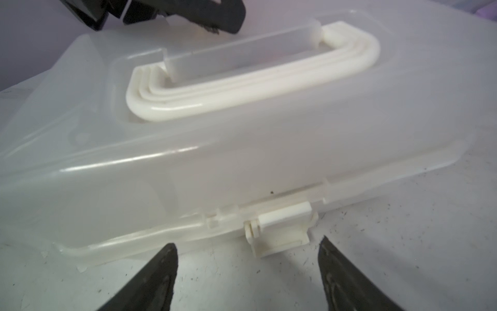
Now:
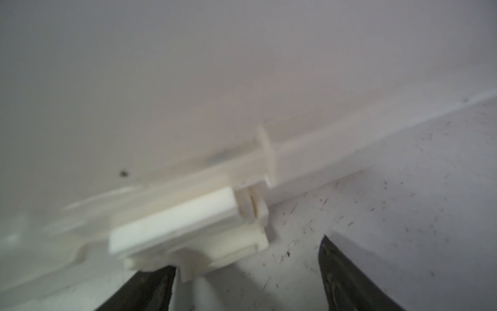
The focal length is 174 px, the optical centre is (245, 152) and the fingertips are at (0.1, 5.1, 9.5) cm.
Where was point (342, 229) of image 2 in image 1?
[356, 233]
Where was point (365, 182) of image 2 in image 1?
[374, 203]
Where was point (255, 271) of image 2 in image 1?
[298, 253]
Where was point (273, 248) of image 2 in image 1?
[311, 243]
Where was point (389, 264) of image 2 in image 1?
[387, 258]
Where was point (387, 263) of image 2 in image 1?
[386, 258]
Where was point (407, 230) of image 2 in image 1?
[402, 237]
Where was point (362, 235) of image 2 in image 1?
[369, 238]
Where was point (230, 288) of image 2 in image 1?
[282, 262]
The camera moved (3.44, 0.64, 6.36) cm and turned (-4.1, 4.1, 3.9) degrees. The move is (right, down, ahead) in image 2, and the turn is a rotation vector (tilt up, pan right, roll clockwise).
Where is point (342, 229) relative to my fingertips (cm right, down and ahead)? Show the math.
Match in image 1: (356, 233)
Lens distortion: small, but non-square pixels can throw off triangulation
Depth by eye ≈ 10.4 cm
Right of the camera ≈ 5.8 cm
Down from the camera ≈ 4.3 cm
Offset = (right, down, depth) - fingertips = (5.8, 4.3, 10.4) - (0.1, 5.1, 9.5) = (5.7, -0.8, 0.9) cm
Is that point where the fingertips would close? no
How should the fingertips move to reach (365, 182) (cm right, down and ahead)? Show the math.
Match in image 1: (374, 203)
Lens distortion: small, but non-square pixels can throw off triangulation
Depth by eye ≈ 11.7 cm
Right of the camera = (x - centre x) * depth / focal length = (365 - 245) * 11.7 / 174 = 8.1 cm
Down from the camera = (y - centre y) * depth / focal length = (182 - 152) * 11.7 / 174 = 2.0 cm
Offset = (right, down, depth) - fingertips = (8.1, 2.0, 11.7) - (0.1, 5.1, 9.5) = (8.0, -3.1, 2.2) cm
Is that point where the fingertips would close? no
